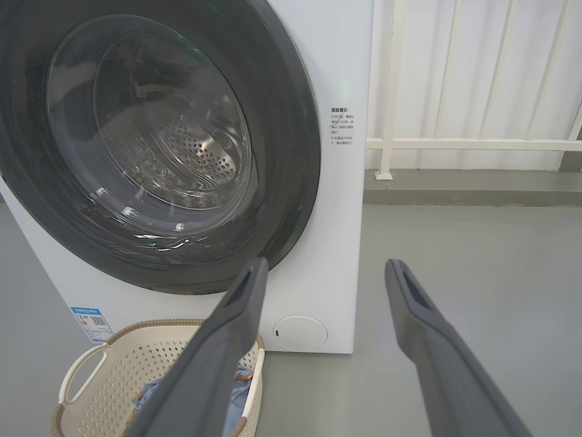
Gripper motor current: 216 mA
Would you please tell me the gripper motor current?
The gripper motor current is 216 mA.
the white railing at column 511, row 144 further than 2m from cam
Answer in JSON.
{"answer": false}
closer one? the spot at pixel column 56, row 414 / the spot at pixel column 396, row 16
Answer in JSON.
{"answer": "spot at pixel column 56, row 414"}
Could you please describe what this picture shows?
A two-fingered gripper is facing a white front-loading washing machine with a dark round door, with a basket holding some blue fabric on the grey floor and a white railing in the background.
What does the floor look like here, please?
The floor is plain, smooth and grey.
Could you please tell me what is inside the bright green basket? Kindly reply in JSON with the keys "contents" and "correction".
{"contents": "blue fabric", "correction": "The basket is cream with a tan rim, not bright green."}
